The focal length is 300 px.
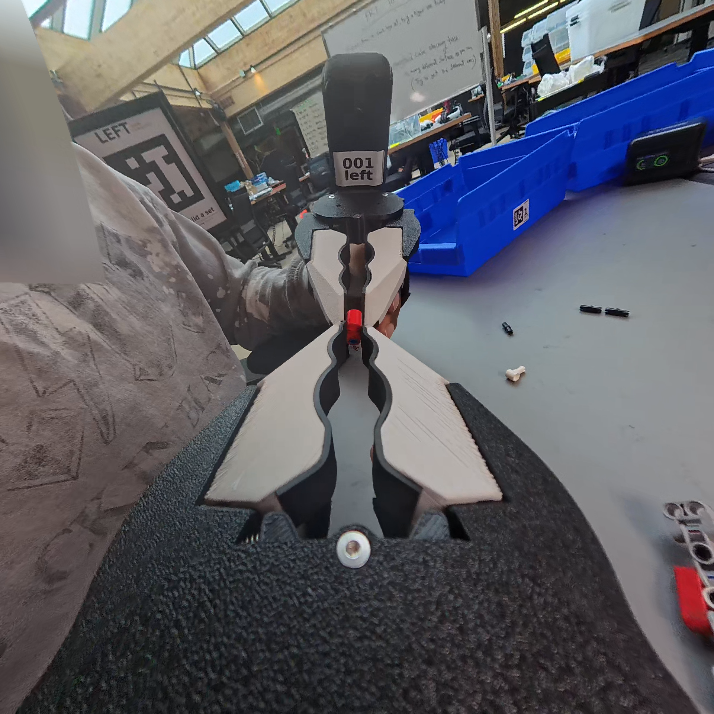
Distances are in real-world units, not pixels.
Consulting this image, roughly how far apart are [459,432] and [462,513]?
0.022 metres

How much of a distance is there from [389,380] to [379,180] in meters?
0.212

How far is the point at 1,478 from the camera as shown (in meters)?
0.168

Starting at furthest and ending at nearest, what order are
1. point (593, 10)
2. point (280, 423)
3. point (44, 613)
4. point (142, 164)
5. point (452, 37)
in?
point (593, 10)
point (452, 37)
point (142, 164)
point (44, 613)
point (280, 423)

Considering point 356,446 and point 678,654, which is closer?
point 678,654

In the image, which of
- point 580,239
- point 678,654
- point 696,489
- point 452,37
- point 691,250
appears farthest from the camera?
point 452,37

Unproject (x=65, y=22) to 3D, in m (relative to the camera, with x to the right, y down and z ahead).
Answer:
(-4.067, -4.669, 4.182)

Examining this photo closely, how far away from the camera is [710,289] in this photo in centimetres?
24.3

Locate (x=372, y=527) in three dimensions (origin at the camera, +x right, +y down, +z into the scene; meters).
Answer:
(0.010, 0.110, 0.193)

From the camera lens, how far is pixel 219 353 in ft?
1.123

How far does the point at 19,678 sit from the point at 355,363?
0.309 meters

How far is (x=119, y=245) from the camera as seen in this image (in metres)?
0.283

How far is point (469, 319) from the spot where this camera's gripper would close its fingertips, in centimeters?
22.1

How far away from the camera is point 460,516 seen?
6.1cm

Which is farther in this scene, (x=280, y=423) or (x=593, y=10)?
(x=593, y=10)

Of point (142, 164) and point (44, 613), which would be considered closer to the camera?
point (44, 613)

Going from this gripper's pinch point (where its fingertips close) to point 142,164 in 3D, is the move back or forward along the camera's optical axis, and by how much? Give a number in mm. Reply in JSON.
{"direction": "forward", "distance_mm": 548}

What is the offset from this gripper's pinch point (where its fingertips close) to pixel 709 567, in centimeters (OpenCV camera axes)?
(14.1, 9.9, -3.3)

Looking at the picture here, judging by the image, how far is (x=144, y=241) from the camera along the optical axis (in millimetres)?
311

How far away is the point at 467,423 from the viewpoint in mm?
82

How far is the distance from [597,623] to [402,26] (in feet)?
8.826

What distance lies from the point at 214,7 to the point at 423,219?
231.37 inches

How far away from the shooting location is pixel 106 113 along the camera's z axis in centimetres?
64.0

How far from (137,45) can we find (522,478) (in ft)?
22.642

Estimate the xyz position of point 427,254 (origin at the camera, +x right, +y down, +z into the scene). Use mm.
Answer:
(100, -145, 426)

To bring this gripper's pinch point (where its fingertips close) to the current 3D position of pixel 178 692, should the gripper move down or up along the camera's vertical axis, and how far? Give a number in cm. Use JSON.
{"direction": "down", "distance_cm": 5.7}

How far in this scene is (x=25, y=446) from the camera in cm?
17.9
